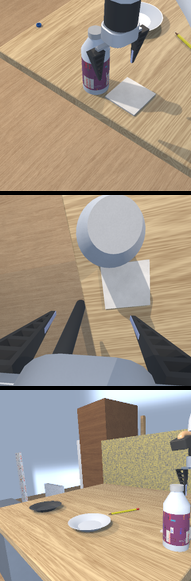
Q: Is it the bottle at (111,230) or the tile at (126,284) that's closer to the camera? Tell me briefly.
A: I'd say the bottle.
Q: Is it the surface at (163,315) or the surface at (9,317) that's closer to the camera? Tell me briefly.
A: I'd say the surface at (163,315).
Q: Is it the surface at (64,227) or the surface at (55,307) that's closer to the camera? Tell me briefly.
A: I'd say the surface at (64,227).
